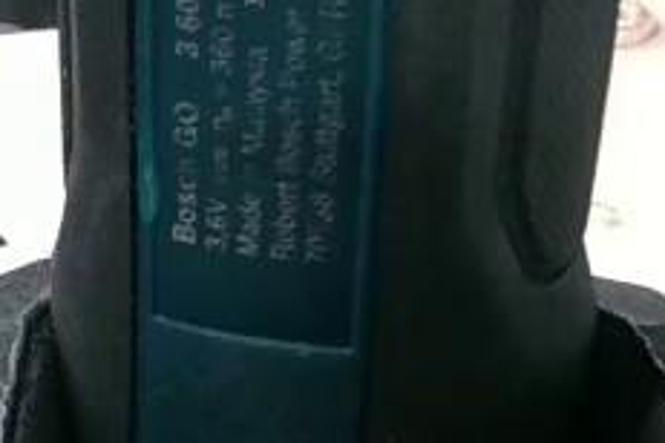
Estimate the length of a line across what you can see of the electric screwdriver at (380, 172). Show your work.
Physical span ≈ 3.1 cm
Edges: (67, 172), (591, 172)
Span in pixels = 591 - 67 = 524 px
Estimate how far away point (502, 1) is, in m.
0.06
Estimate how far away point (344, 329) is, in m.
0.07
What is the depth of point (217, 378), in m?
0.07
